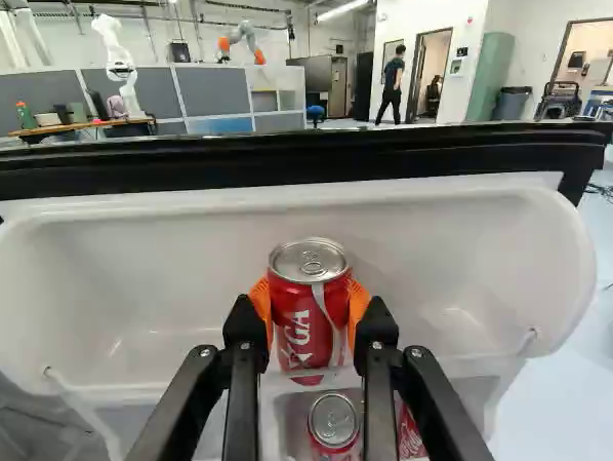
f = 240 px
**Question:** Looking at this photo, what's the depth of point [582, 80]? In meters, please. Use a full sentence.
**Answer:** Point [582, 80] lies at roughly 5.16 m from the camera.

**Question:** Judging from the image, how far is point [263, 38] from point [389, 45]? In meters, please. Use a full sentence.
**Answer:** The actual distance between point [263, 38] and point [389, 45] is close to 3.58 m.

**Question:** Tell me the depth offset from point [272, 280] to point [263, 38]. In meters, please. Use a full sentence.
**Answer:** Along the optical axis, point [263, 38] is offset behind point [272, 280] by 6.95 m.

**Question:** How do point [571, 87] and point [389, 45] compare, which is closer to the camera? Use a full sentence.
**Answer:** Looking at point [571, 87] and point [389, 45], the camera sits closer to point [571, 87].

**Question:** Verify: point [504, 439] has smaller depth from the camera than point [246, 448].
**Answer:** no

